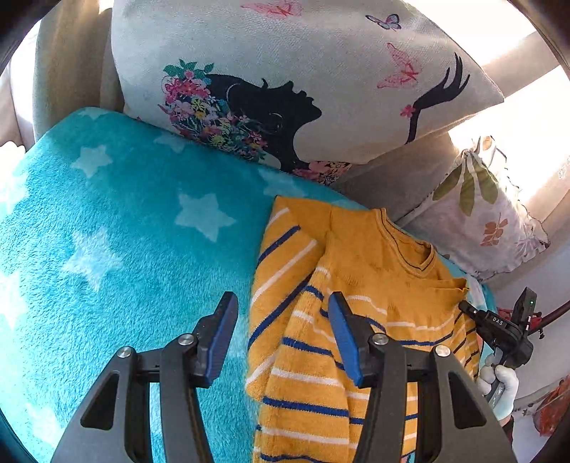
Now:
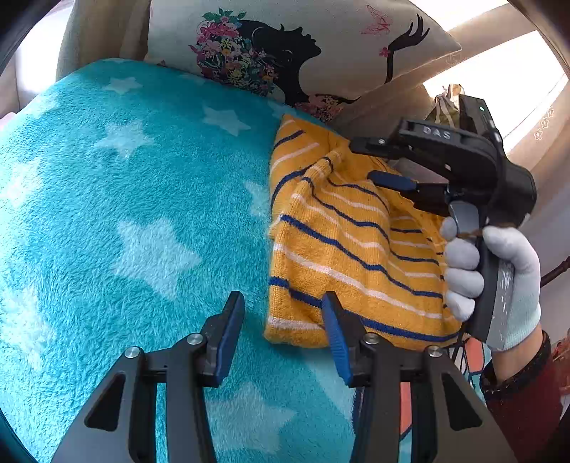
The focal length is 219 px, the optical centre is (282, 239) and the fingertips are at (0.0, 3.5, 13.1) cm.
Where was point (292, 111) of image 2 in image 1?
[289, 180]
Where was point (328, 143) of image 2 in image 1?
[330, 228]
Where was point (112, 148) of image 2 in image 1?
[81, 275]
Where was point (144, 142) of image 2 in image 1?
[112, 264]
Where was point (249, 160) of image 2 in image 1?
[227, 283]
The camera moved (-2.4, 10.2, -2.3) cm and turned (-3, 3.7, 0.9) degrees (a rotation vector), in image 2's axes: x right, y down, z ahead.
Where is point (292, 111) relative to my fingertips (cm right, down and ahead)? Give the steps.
Match in image 1: (289, 180)
Lens distortion: too large to triangulate
Estimated depth ≈ 28.2 cm
Right of the camera ≈ 1.4 cm
Down from the camera ≈ -18.7 cm
From the fingertips = (right, down, depth) - fingertips = (1.4, -18.7, 28.2) - (0.0, 3.5, 13.1) = (1.4, -22.2, 15.1) cm
Is that point where the fingertips would close? no
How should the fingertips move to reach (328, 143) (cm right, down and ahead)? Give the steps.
Match in image 1: (330, 228)
Lens distortion: too large to triangulate
Estimated depth ≈ 26.3 cm
Right of the camera ≈ 6.0 cm
Down from the camera ≈ -12.6 cm
From the fingertips = (right, down, depth) - fingertips = (6.0, -12.6, 26.3) - (0.0, 3.5, 13.1) = (6.0, -16.1, 13.2) cm
Is that point where the fingertips would close? no
